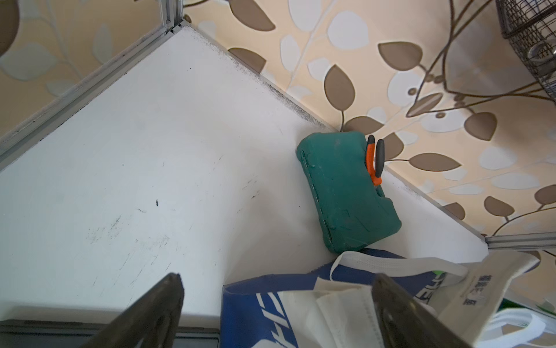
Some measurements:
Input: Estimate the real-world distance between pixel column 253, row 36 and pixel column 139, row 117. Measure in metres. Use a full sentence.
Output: A straight line from pixel column 253, row 36 to pixel column 139, row 117 would be 0.302 m long.
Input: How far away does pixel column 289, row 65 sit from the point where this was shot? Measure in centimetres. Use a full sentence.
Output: Pixel column 289, row 65 has a depth from the camera of 47.8 cm.
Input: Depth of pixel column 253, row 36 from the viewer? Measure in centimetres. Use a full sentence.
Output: The camera sees pixel column 253, row 36 at a depth of 45.7 cm.
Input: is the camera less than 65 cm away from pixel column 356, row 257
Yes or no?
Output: Yes
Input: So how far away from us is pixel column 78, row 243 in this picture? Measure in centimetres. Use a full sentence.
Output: In this image, the depth of pixel column 78, row 243 is roughly 26.2 cm.
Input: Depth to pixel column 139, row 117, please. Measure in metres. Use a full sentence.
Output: The estimated depth of pixel column 139, row 117 from the camera is 0.349 m.
